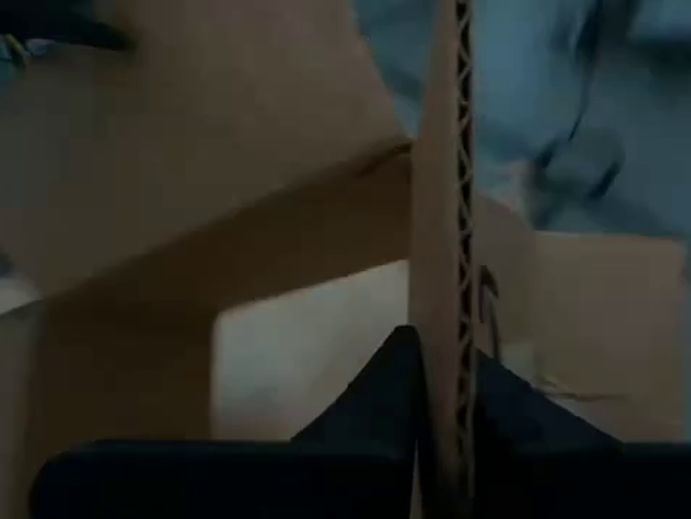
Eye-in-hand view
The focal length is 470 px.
### Note to self: check how much farther the spot at column 154, row 77 is from the camera than the spot at column 441, row 467.
11.4 cm

### In three-dimensional space, how far apart are the spot at column 425, row 337 and the spot at column 458, row 334?
2.6 cm

### Check which of the spot at column 407, row 338 and the spot at column 458, row 334 is farther from the camera.
the spot at column 407, row 338

### Would the spot at column 425, row 337 be farther from the viewpoint than the spot at column 194, row 35? (yes/no)
no

### If you measured straight from the spot at column 407, row 338 to the spot at column 441, row 467 with a ruler, what would you get?
2.8 cm

